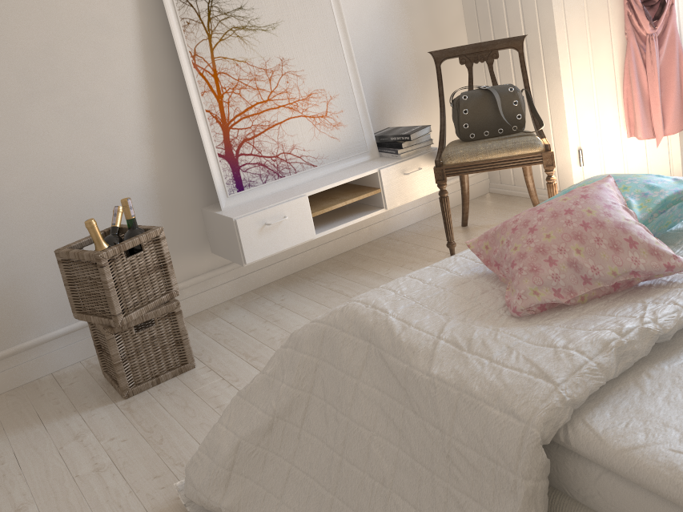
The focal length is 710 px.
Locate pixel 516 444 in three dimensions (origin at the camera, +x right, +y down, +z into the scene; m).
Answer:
(0.27, 0.29, 1.12)

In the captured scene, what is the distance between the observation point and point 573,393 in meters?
1.14

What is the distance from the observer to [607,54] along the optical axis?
3.30 meters

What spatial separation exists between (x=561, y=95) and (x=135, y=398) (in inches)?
93.6

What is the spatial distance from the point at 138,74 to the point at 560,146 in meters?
2.08

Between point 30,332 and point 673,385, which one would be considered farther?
point 30,332

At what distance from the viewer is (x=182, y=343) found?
2631mm

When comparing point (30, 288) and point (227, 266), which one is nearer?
point (30, 288)

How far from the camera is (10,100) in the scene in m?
2.61

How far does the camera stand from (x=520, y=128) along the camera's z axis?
3.13 metres

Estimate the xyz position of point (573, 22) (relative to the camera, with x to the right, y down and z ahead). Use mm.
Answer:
(1115, -1117, 3272)

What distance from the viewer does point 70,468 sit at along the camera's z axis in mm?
2210

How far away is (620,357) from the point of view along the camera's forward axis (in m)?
1.20

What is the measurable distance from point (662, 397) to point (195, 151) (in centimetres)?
232

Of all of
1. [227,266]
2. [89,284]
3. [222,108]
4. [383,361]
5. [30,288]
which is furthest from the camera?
[227,266]

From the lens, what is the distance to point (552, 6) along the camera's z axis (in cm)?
326

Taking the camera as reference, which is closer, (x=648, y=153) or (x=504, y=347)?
(x=504, y=347)

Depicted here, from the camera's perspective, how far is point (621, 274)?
4.62 ft

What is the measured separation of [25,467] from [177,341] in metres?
0.62

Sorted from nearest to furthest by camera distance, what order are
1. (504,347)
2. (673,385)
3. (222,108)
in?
(673,385)
(504,347)
(222,108)

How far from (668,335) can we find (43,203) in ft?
7.59

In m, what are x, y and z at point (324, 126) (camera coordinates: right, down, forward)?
(-0.08, -0.60, 3.24)

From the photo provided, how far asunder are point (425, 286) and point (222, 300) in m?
1.74
